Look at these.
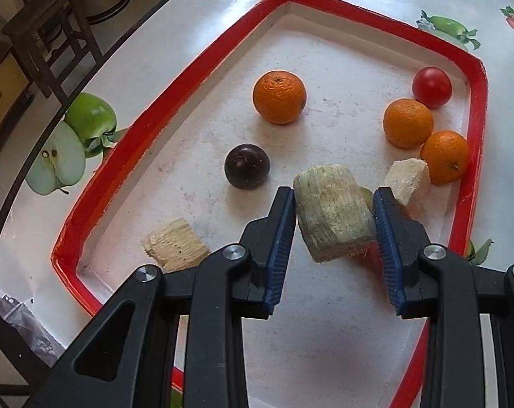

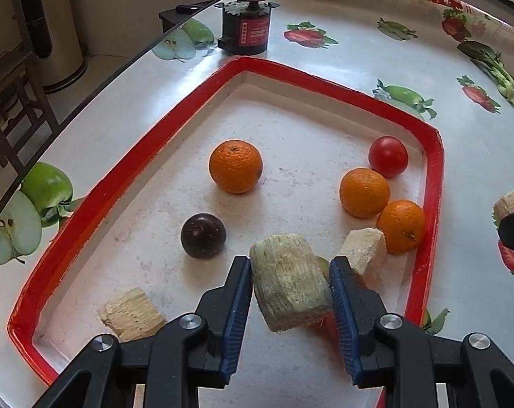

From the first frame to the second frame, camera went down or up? Up.
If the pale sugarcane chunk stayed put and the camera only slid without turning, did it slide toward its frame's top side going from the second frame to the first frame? No.
